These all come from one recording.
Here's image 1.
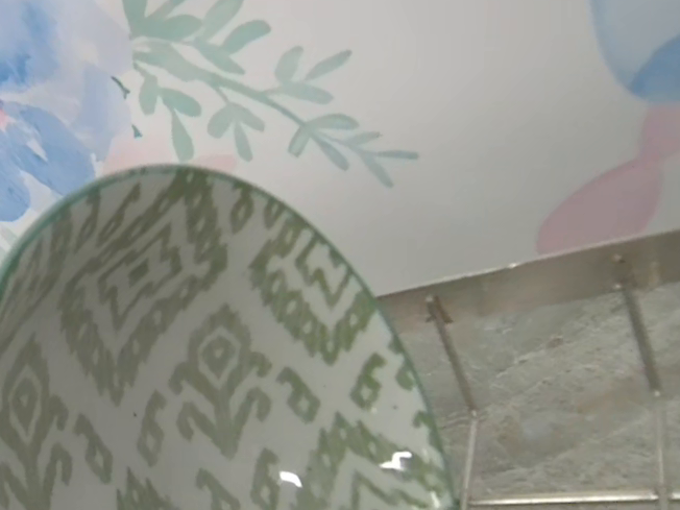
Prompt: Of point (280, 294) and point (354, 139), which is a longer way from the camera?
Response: point (354, 139)

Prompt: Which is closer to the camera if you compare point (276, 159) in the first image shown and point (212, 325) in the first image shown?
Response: point (212, 325) in the first image shown

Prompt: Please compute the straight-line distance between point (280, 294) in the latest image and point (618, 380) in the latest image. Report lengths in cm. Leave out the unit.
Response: 12.6

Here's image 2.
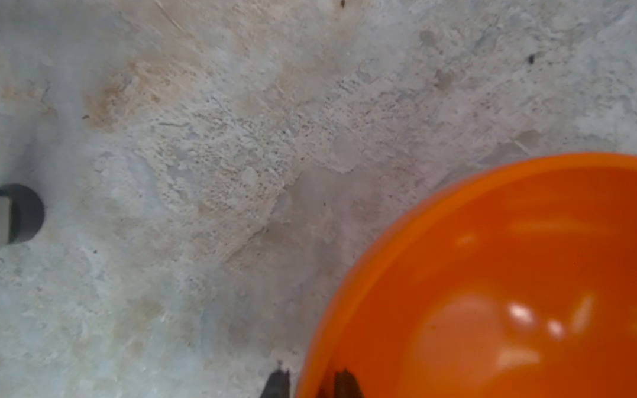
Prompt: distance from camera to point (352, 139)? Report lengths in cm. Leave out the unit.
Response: 12.7

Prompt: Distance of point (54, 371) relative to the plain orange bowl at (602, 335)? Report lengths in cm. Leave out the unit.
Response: 15.4

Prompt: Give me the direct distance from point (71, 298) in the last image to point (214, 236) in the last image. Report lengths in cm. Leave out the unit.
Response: 4.5

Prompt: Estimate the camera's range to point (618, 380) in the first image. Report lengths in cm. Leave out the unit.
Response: 24.6

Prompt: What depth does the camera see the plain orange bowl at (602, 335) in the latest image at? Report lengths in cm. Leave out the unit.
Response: 10.5

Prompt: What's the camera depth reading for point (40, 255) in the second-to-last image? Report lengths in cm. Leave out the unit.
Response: 10.4

